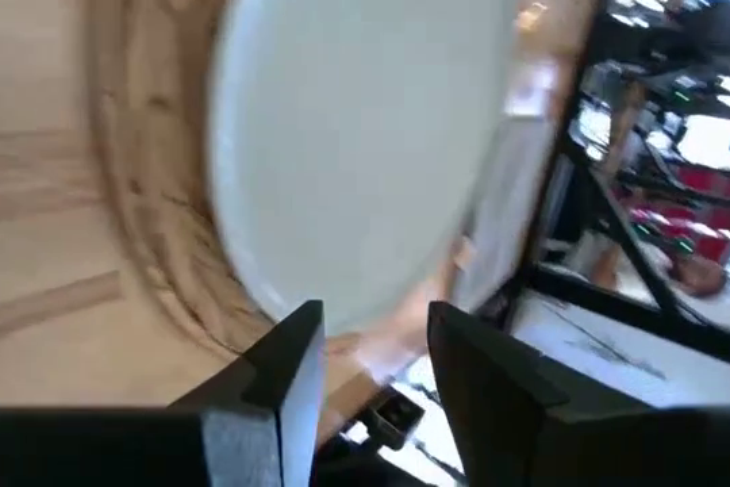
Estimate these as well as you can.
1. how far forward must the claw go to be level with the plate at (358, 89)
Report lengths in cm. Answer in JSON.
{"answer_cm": 15.5}
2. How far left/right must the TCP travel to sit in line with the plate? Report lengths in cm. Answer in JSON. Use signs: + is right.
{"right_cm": -0.2}
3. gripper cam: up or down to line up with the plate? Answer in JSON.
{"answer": "up"}
